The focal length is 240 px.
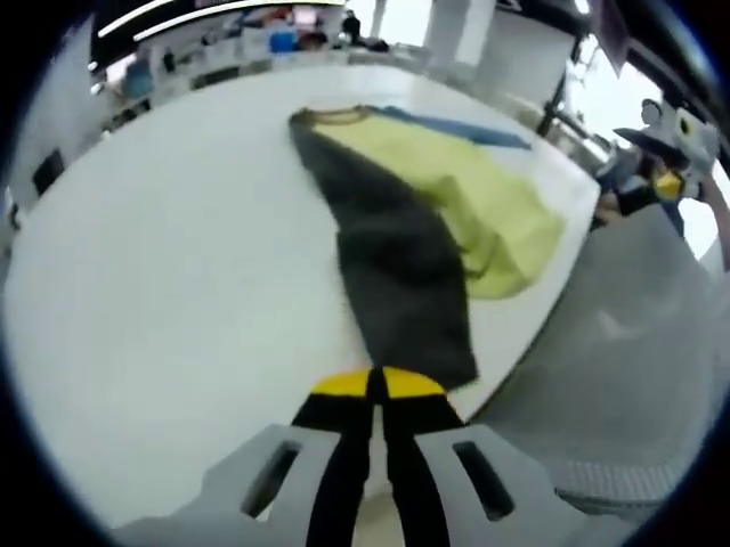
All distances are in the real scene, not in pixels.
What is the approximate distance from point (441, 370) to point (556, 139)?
266.8 cm

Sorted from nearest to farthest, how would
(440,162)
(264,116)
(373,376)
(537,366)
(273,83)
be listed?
(373,376) < (537,366) < (440,162) < (264,116) < (273,83)

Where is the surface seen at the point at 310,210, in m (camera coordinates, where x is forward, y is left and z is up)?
(0.224, 0.060, 0.054)

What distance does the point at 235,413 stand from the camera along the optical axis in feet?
0.371

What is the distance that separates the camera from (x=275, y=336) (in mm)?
149

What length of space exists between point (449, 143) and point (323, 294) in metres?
0.353

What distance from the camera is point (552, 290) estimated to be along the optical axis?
210mm

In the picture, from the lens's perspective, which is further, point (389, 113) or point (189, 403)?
point (389, 113)

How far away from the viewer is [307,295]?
6.75 inches

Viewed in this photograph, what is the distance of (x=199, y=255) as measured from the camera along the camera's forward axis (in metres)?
0.175

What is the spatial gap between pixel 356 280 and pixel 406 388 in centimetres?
10.3

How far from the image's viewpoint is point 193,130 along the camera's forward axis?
331mm

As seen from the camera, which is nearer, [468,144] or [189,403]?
[189,403]

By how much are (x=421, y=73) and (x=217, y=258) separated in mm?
2912

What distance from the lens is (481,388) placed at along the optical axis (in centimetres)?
14.5

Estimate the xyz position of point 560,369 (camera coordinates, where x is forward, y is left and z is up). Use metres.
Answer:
(0.169, -0.183, -0.102)

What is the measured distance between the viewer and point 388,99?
51.3 cm
